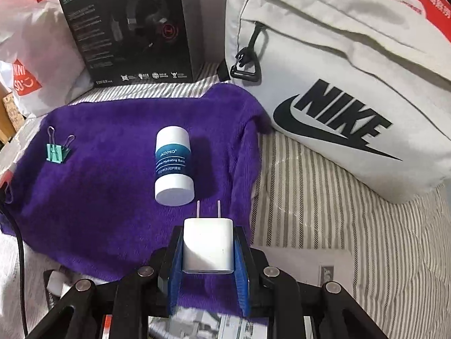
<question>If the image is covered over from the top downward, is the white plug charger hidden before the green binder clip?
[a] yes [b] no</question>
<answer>[b]</answer>
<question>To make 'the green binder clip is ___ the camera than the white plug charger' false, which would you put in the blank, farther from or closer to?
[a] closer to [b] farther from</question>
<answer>[a]</answer>
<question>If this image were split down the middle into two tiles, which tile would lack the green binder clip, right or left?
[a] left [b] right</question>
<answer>[b]</answer>
